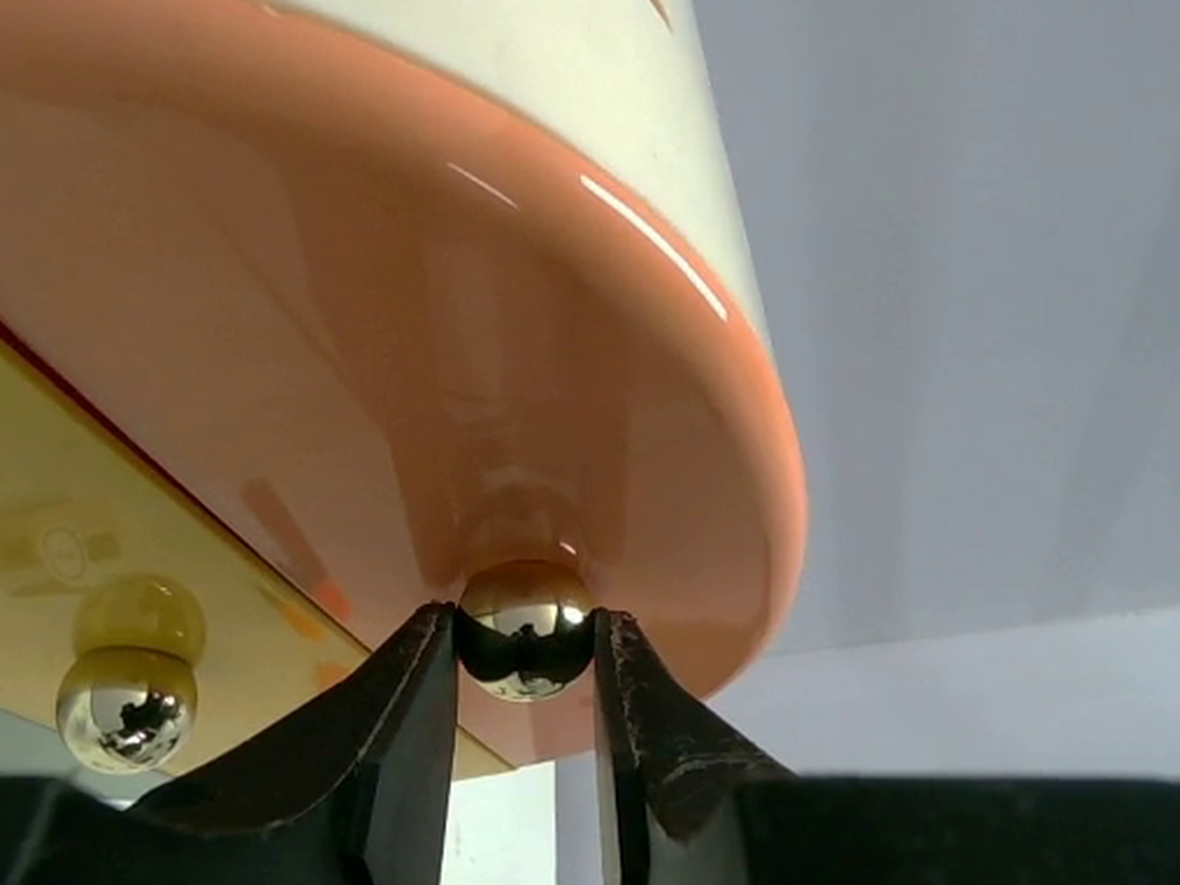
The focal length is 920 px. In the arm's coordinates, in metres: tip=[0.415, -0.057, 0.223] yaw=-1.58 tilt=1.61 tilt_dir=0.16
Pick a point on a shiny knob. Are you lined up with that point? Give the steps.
Shiny knob: pixel (521, 632)
Where the gripper would land if lowered straight down: (226, 679)
Gap right in the image ≈ -0.008 m (measured in the arm's xy plane; from this camera angle, the point appears right of the landing spot)
Gap up in the image ≈ -0.008 m (measured in the arm's xy plane; from this camera angle, the point appears above the landing spot)
Image right, in the arm's axes = (cos(yaw), sin(yaw)) = (cos(-1.58), sin(-1.58)) = (-0.009, -1.000)
Image up, in the arm's axes = (-sin(yaw), cos(yaw)) = (1.000, -0.009)
Move = gap right × image right + gap up × image up = -0.008 × (-0.009, -1.000) + (-0.008) × (1.000, -0.009) = (-0.008, 0.008) m
Target = tip + move = (0.415, -0.057) + (-0.008, 0.008) = (0.407, -0.049) m
Length of the move = √((-0.008)² + 0.008²) = 0.011 m
Lined up (within 0.02 m)? 0.011 < 0.02, so yes
